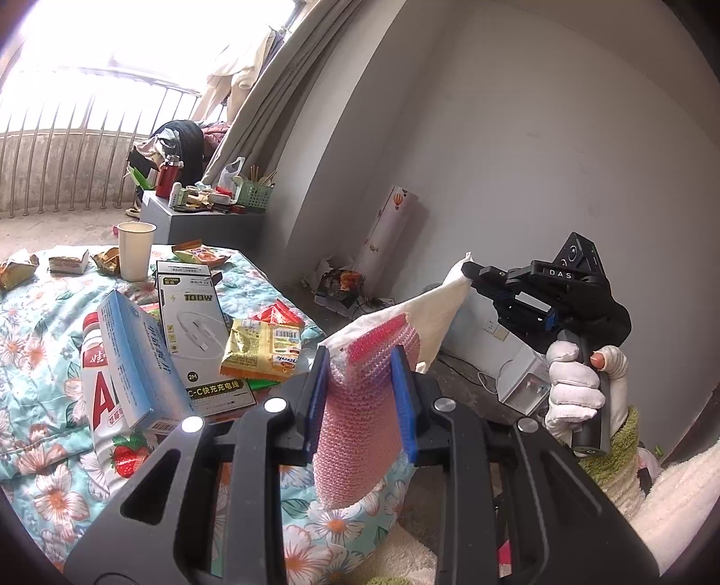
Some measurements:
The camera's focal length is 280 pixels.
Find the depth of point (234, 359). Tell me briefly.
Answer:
Maybe 24.4cm.
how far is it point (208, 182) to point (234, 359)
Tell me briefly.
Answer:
Looks like 134.2cm.
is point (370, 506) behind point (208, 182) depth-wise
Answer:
Nope.
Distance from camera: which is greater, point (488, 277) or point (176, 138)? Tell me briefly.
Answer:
Looks like point (176, 138).
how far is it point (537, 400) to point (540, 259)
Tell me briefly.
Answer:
I get 88.9cm.
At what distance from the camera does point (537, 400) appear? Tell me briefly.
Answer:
Maybe 135.0cm.
